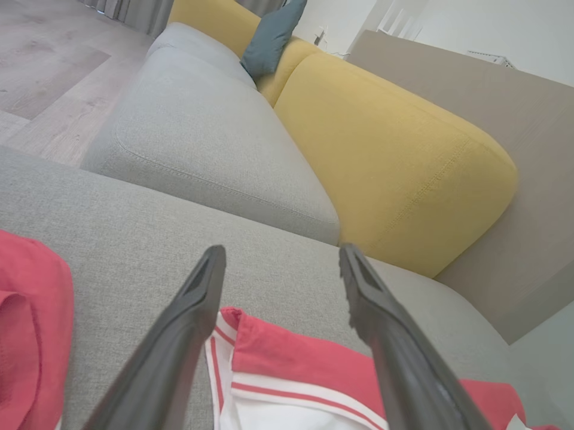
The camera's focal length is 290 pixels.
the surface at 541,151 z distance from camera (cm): 74.1
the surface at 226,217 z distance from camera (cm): 42.1
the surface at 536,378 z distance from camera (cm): 52.9
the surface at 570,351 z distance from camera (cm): 75.7
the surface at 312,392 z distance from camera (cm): 21.4
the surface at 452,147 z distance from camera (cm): 62.9
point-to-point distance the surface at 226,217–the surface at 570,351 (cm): 99.4
